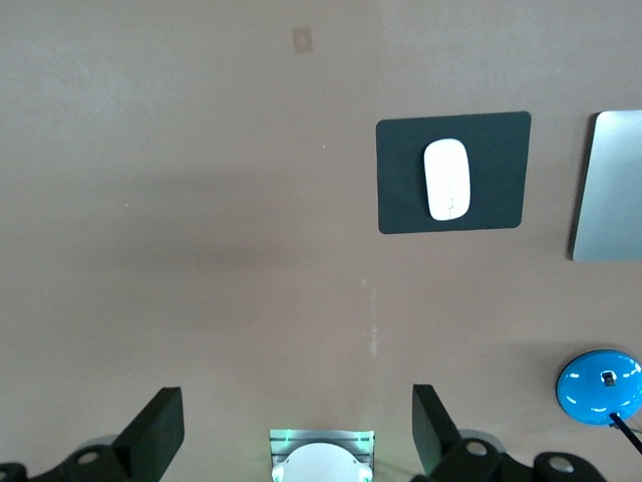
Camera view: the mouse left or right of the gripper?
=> Right
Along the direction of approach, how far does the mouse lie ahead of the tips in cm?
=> 37.4 centimeters
